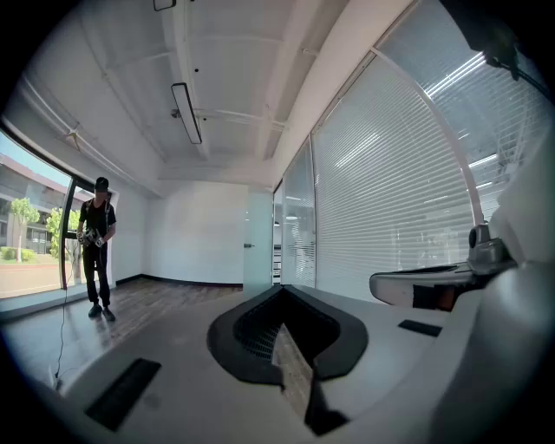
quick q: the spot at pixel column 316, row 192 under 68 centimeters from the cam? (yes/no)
no
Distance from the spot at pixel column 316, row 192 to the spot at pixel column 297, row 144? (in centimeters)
about 102.4 centimeters
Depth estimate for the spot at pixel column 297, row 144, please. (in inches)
about 70.5 inches
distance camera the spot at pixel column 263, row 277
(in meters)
about 2.664 meters
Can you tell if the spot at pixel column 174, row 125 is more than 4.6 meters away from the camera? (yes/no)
no
